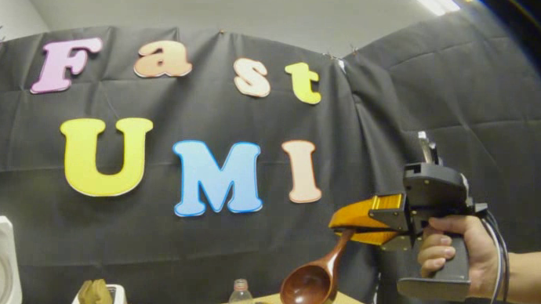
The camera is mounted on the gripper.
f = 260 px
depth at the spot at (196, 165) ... 0.93 metres
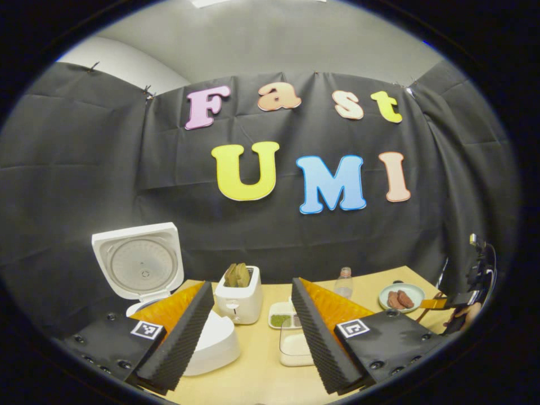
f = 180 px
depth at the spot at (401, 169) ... 0.82 metres
